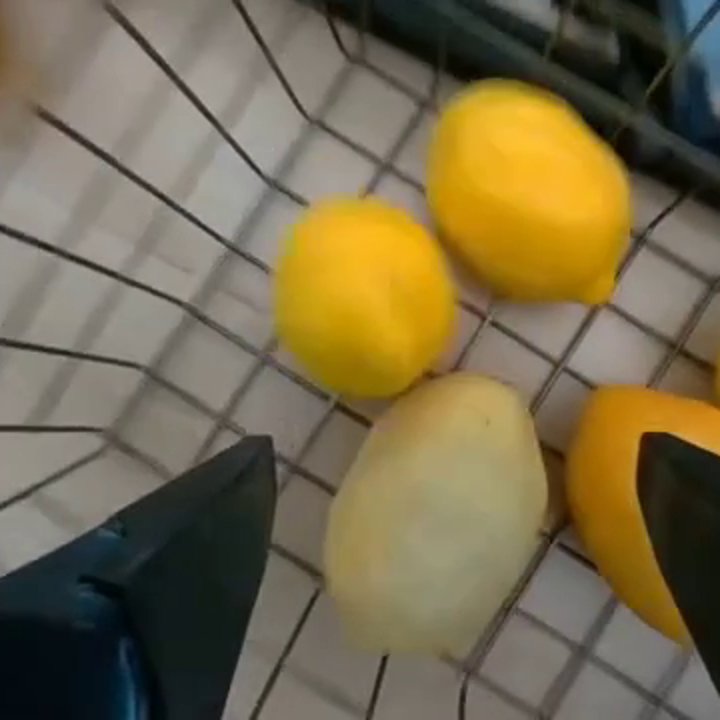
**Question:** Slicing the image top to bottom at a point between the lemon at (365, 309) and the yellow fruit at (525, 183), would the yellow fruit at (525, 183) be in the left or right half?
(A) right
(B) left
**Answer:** A

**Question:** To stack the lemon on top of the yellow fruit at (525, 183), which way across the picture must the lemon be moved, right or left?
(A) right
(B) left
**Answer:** A

